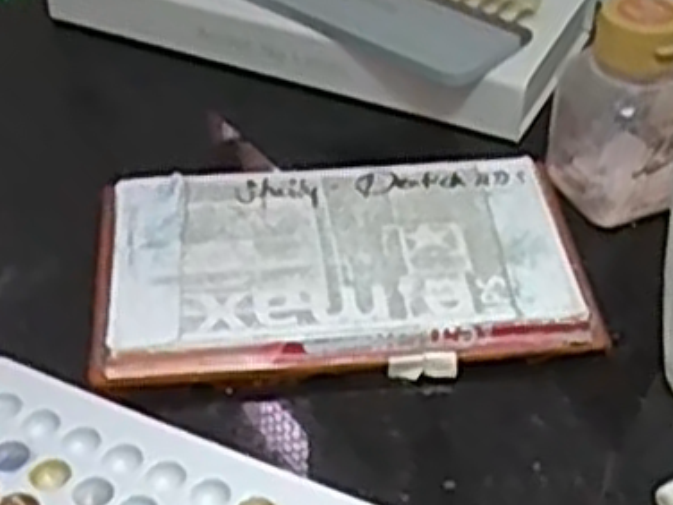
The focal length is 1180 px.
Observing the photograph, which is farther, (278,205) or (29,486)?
(278,205)

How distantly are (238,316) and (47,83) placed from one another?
185 mm

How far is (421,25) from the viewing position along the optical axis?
44.7 cm

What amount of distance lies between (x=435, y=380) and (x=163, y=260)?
94mm

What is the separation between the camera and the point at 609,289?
0.380 meters

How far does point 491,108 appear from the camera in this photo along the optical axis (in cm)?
43.7

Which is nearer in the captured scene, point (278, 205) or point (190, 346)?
point (190, 346)

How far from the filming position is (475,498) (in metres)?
0.315

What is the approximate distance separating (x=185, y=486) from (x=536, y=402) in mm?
106

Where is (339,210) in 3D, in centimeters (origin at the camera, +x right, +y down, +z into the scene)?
(0.1, -1.4, 39.0)

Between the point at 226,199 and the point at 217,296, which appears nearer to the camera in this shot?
the point at 217,296

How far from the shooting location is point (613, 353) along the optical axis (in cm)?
35.5

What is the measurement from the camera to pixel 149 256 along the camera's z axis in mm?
372

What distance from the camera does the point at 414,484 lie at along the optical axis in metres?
0.319

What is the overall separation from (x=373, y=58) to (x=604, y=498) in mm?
205

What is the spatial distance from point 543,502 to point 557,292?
71 mm

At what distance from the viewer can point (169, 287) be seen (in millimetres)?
360

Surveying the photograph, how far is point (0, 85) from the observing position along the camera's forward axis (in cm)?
48.8

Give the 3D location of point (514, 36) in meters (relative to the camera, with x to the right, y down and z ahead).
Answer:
(0.066, -0.080, 0.443)

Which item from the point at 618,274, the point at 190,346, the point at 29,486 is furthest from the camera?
the point at 618,274

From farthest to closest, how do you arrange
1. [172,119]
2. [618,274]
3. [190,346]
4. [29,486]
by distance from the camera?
[172,119], [618,274], [190,346], [29,486]

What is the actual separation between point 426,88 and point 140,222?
0.121 m

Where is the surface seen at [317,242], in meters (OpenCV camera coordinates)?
(-0.006, -0.003, 0.378)
